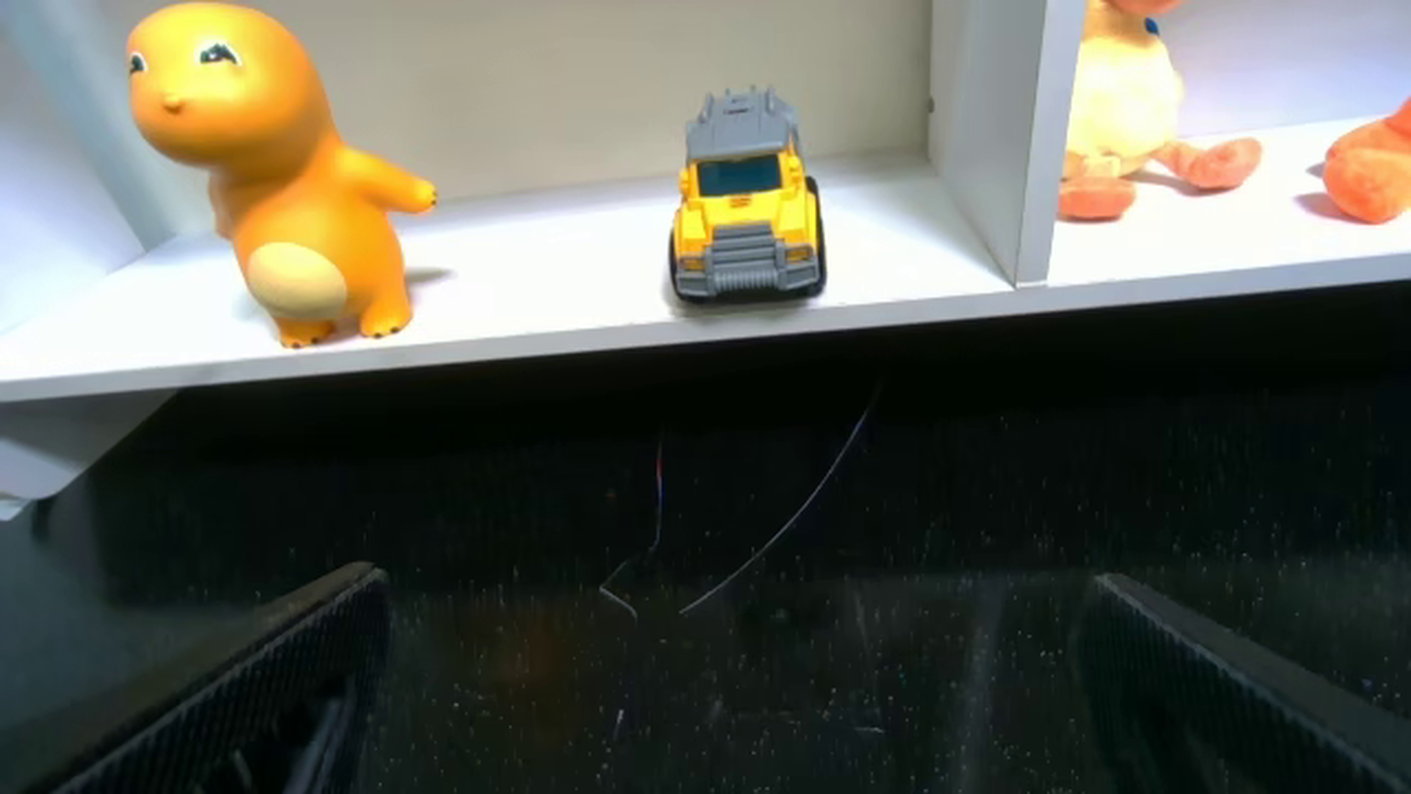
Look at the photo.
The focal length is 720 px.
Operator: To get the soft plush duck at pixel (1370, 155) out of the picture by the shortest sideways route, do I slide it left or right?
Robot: right
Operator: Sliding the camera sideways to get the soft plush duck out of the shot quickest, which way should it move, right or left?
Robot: left
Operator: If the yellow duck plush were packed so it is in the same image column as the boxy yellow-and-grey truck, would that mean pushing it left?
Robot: yes
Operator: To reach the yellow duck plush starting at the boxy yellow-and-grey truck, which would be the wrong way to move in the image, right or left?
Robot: left
